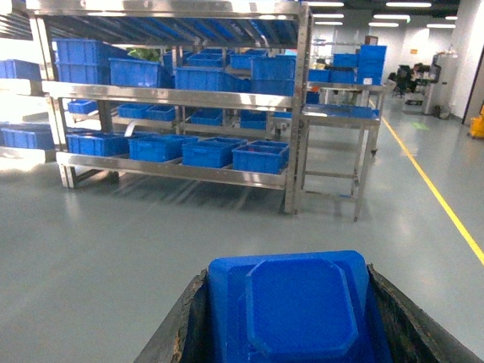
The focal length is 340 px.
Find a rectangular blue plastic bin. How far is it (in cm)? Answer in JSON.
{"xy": [128, 72], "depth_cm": 213.5}
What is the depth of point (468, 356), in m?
0.065
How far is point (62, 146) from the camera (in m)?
2.540
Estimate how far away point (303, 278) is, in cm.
8.1
